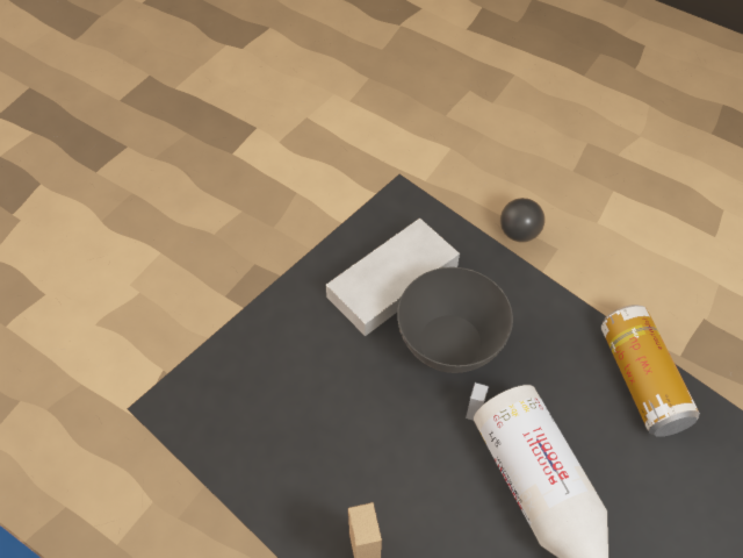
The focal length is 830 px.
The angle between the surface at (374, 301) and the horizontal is 0 deg.
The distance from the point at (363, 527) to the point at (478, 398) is 18.3 centimeters.
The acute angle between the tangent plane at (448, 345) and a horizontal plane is 0 deg.
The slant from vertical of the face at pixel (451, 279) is 17 deg.
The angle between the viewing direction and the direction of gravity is 33 deg.
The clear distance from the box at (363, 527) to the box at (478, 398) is 15.3 centimeters.
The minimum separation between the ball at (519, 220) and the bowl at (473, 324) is 9.4 centimeters.
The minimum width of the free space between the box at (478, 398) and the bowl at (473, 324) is 1.6 centimeters.
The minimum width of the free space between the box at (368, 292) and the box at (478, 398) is 13.5 centimeters.
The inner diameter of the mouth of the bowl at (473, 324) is 11.9 centimeters.
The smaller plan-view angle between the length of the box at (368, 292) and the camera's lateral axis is 41 deg.
